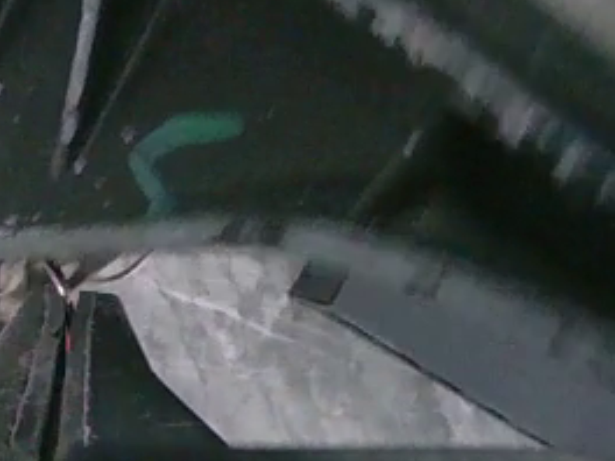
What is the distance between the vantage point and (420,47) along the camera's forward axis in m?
0.074

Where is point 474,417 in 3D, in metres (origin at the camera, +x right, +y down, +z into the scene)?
(0.042, 0.049, 0.281)

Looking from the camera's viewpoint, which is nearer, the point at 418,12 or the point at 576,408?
the point at 418,12

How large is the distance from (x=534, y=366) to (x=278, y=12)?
0.180m

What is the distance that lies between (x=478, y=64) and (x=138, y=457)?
44 mm

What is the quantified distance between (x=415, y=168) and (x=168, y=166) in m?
0.033

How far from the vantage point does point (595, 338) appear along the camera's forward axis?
0.236ft

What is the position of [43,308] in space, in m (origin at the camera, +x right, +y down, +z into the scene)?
(-0.035, 0.010, 0.132)

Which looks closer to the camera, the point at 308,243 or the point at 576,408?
the point at 308,243

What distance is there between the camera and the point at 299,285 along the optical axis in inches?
10.07

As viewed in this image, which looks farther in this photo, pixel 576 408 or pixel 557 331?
pixel 576 408

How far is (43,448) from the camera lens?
3.37 inches

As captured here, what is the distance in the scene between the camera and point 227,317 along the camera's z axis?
0.830ft

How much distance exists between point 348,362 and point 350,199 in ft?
0.598

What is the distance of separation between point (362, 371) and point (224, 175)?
17.2 centimetres

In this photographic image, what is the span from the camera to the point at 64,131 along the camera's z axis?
11.7 centimetres

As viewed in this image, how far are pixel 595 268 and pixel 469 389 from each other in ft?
0.594

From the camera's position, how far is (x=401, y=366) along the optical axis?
0.893 ft

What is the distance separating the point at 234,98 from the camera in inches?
4.02

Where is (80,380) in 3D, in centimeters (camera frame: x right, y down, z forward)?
(-2.3, 1.5, 10.2)

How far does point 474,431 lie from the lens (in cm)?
28.1
